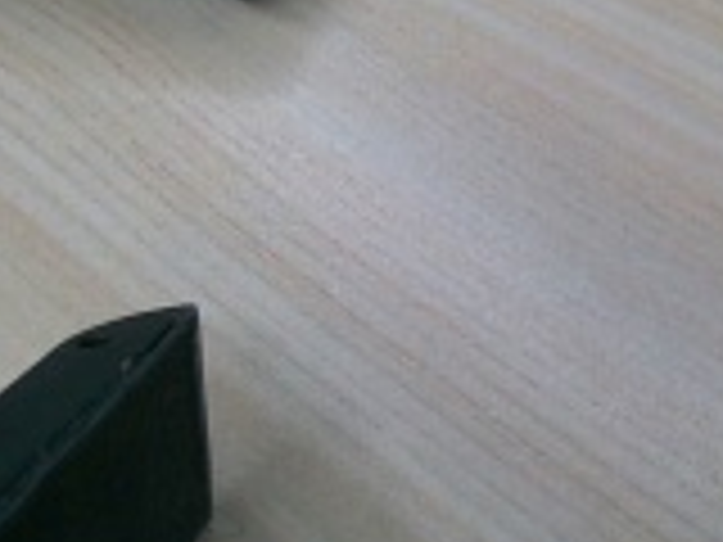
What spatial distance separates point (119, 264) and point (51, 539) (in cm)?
6.1

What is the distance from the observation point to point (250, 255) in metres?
0.122

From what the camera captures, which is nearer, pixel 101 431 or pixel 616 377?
pixel 101 431

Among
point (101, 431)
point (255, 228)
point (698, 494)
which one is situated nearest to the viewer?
point (101, 431)

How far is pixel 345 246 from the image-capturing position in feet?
0.397

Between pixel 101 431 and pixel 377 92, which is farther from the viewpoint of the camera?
pixel 377 92

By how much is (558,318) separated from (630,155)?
0.025 metres

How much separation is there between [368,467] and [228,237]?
0.035 metres

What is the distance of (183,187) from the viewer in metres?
0.129

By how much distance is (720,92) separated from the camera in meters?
0.124

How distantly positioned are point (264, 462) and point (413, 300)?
0.082 ft

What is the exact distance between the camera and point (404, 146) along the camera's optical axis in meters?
0.127

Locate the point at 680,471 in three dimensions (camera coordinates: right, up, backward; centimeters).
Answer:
(3.4, -2.2, -10.2)

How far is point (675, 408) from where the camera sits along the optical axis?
105mm

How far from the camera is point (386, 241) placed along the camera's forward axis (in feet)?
0.396

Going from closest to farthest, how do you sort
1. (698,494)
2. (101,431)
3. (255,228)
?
1. (101,431)
2. (698,494)
3. (255,228)

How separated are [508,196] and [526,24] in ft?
0.092

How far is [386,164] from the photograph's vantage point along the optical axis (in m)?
0.126

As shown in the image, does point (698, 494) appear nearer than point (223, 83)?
Yes

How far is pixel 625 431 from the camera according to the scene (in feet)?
0.344

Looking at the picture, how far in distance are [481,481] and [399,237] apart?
32 mm

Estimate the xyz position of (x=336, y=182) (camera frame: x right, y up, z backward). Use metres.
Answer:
(-0.003, 0.011, -0.126)

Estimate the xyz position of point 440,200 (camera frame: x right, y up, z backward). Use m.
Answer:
(0.010, 0.009, -0.122)
